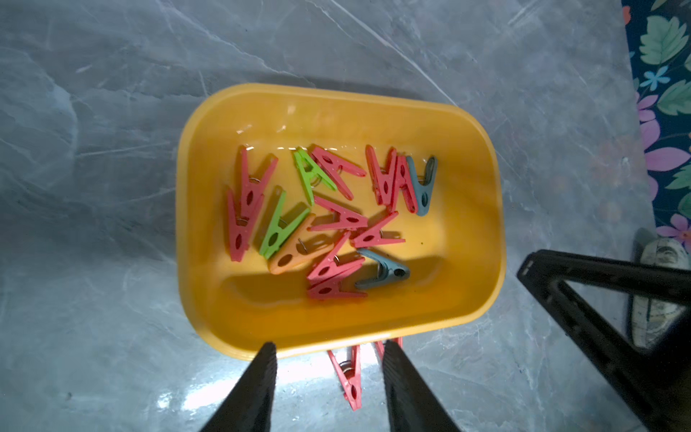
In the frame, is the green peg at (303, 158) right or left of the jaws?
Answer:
Left.
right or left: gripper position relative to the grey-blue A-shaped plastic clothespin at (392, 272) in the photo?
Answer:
Left.
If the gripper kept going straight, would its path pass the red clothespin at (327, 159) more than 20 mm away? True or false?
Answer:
True.
